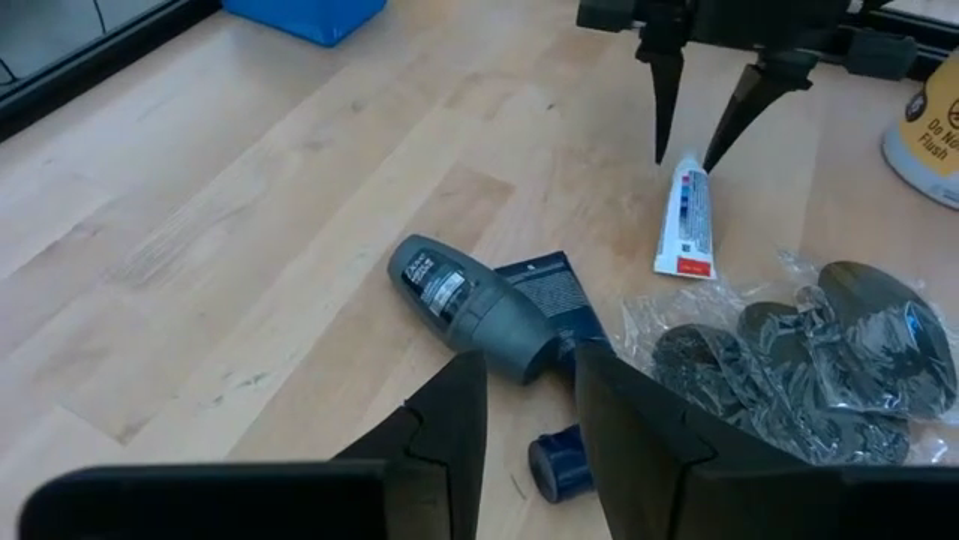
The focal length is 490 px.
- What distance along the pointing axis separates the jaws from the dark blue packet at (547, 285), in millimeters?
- 162 millimeters
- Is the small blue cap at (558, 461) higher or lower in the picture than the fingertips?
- lower
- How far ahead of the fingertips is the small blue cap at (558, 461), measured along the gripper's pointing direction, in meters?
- 0.07 meters
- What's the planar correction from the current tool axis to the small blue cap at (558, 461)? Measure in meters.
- 0.02 meters right and 0.09 meters down
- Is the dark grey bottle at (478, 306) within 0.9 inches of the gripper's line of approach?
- no
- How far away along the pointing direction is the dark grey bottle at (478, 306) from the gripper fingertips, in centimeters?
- 12 centimeters
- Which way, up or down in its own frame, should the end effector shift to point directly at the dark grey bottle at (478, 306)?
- down
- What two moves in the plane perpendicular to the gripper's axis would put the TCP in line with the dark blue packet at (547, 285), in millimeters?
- 26 millimeters right and 45 millimeters down
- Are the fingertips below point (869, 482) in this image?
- no
